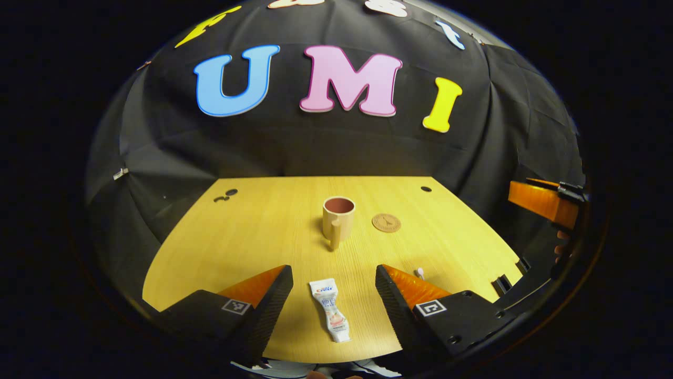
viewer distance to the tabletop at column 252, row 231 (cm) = 42.1
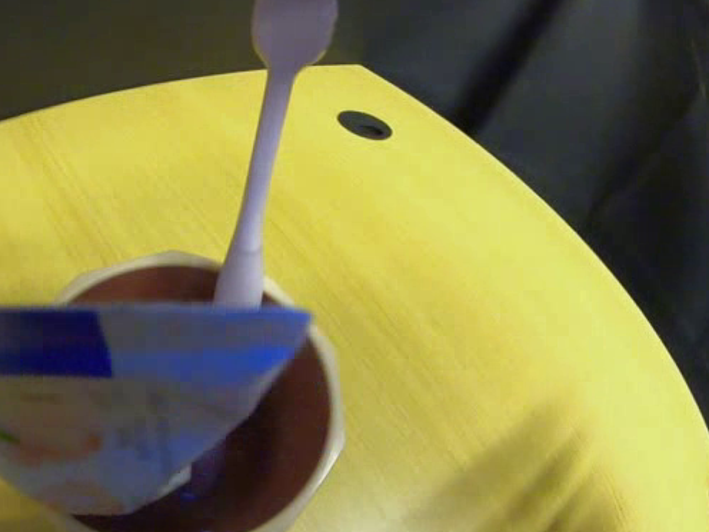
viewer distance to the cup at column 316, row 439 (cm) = 9.2
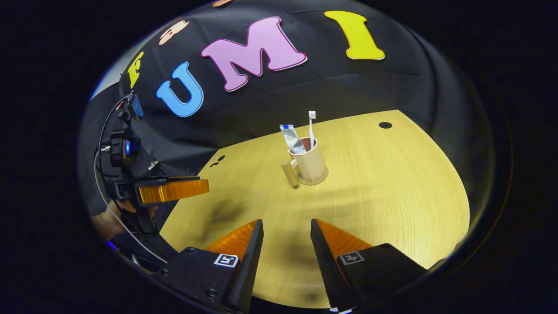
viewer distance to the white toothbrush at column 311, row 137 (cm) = 34.1
